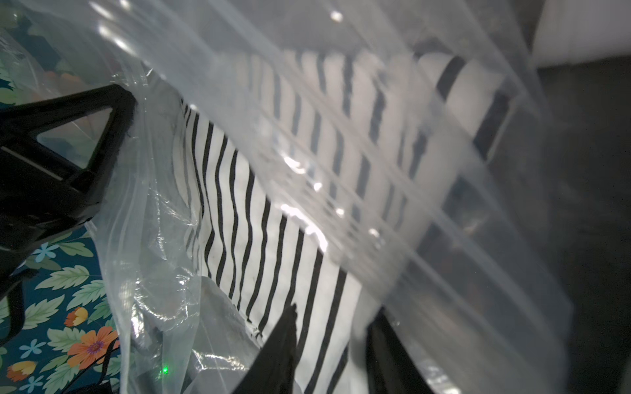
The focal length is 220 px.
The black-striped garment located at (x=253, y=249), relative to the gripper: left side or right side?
left

